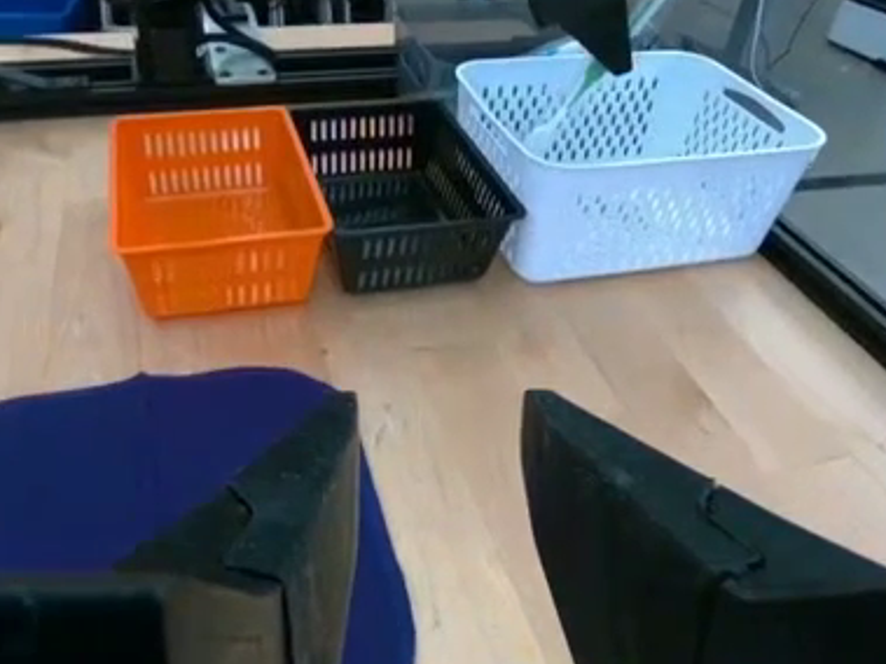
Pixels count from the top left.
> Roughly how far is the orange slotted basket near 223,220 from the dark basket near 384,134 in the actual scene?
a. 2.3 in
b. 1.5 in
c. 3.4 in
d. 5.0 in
d
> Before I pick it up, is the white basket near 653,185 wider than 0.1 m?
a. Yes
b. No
a
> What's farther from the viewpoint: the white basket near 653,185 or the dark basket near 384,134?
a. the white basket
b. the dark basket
b
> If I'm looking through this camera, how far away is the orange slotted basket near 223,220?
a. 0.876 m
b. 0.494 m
b
